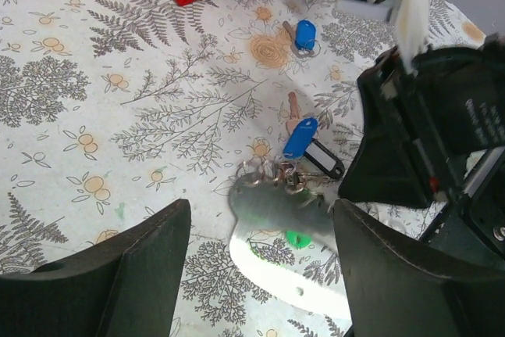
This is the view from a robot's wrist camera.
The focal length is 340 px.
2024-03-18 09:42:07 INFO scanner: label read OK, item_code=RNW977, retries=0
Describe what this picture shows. Dark gripper fingers hover over a pale surface patterned with ferns and flowers, where a few small items with blue parts and a translucent, pale object with a green spot are lying.
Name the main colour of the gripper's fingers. Black or dark grey
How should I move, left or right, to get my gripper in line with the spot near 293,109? right
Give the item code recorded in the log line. RNW977
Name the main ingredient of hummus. Chickpeas
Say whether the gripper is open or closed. Open
